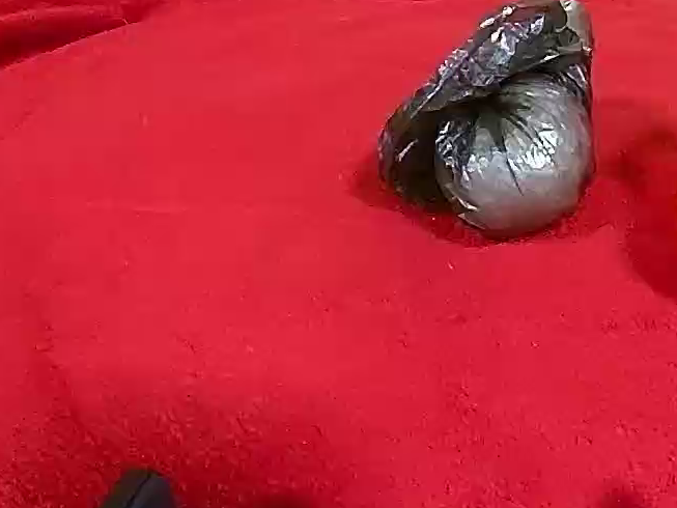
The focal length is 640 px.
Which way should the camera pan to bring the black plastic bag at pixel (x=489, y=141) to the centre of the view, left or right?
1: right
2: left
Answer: 1
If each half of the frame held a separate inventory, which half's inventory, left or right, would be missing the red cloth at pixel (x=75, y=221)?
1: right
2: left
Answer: 1
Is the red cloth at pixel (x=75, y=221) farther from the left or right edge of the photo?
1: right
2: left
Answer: 1
